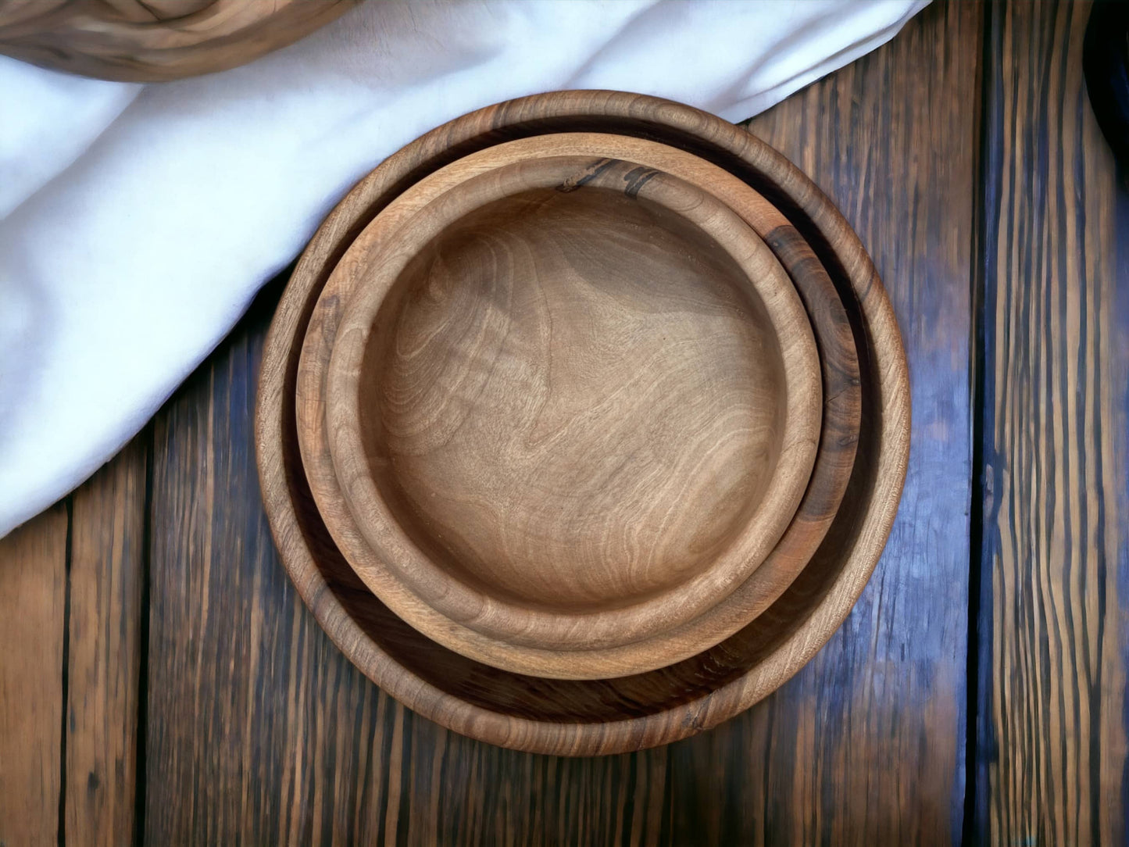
[INFO] camera-to-light brown wood bowl at (644, 692) distance: 15.9 inches
[INFO] camera-to-spot at (1100, 622) distance: 17.7 inches
[INFO] camera-to-small walnut bowl at (569, 400) distance: 16.0 inches
[INFO] camera-to-spot at (568, 412) distance: 16.0 inches
[INFO] camera-to-spot at (87, 670) distance: 17.6 inches
[INFO] camera-to-spot at (1049, 278) distance: 17.8 inches
